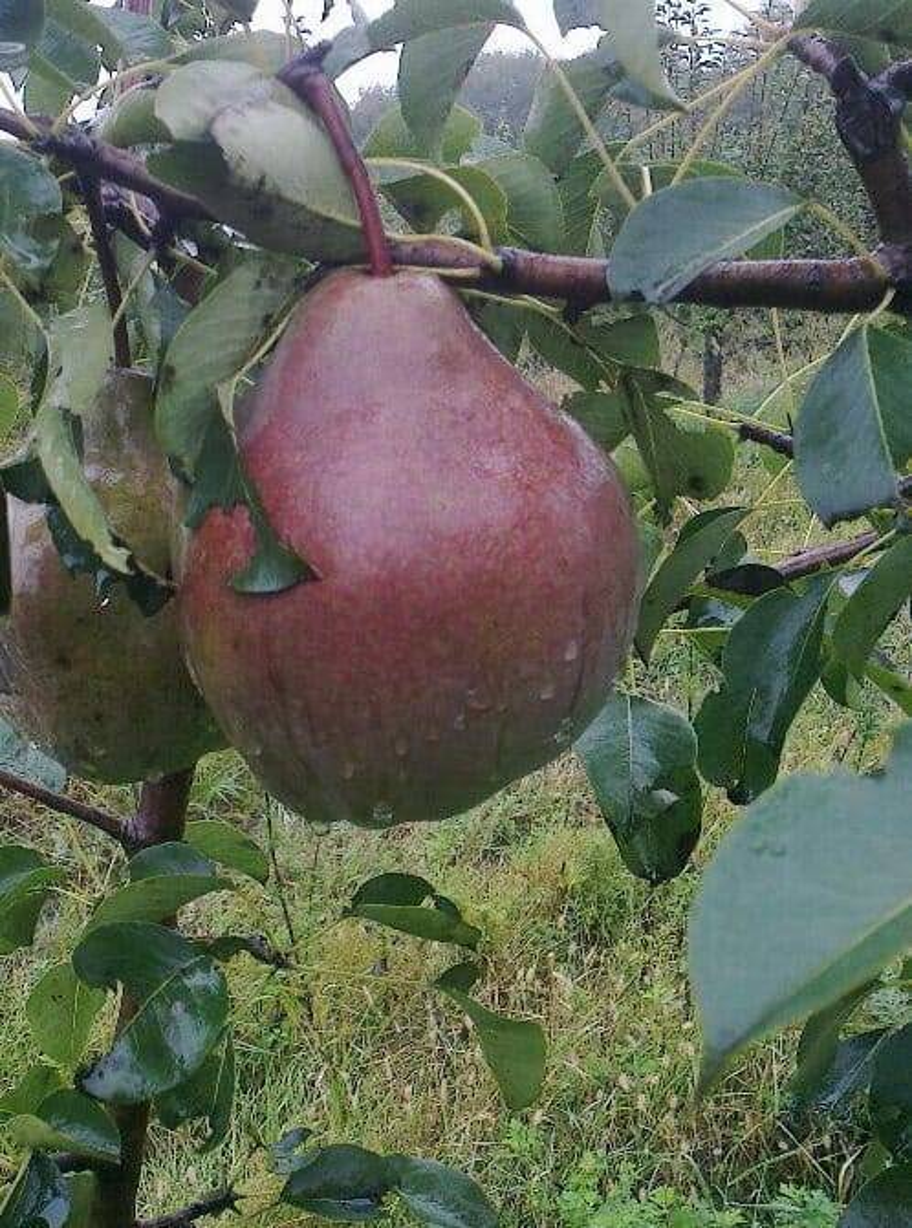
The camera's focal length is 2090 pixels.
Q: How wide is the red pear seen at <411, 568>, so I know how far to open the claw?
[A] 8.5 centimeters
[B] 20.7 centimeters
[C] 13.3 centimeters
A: A
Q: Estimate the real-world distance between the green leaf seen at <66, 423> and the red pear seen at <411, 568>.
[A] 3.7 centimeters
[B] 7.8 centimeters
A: B
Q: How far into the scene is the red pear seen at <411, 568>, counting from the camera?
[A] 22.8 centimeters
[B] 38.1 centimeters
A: B
